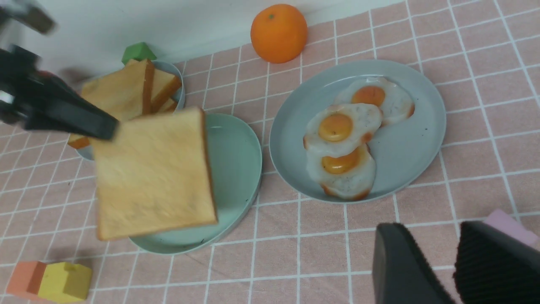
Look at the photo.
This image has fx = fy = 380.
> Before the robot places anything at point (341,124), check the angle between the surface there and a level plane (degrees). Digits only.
4
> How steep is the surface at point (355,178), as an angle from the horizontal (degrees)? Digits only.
5
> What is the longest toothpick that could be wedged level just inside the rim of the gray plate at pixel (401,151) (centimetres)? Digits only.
17
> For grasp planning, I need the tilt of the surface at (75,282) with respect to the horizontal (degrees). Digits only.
89
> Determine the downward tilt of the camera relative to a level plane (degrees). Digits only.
50
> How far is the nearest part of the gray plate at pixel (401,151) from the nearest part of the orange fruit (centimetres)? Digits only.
6
